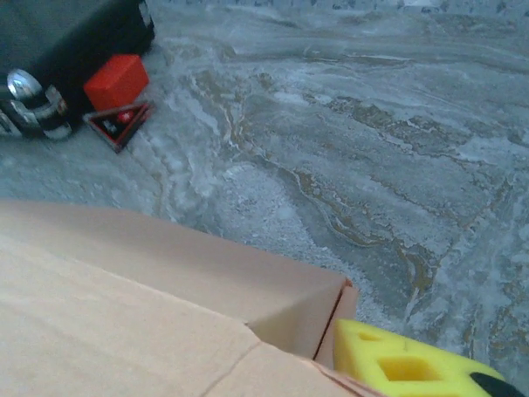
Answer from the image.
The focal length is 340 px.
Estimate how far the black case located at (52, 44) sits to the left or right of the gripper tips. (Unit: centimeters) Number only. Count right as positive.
-19.8
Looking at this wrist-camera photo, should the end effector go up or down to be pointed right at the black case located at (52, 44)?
up
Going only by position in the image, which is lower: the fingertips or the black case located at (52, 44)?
the fingertips
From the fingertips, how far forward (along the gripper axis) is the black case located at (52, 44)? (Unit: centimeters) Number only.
25.8
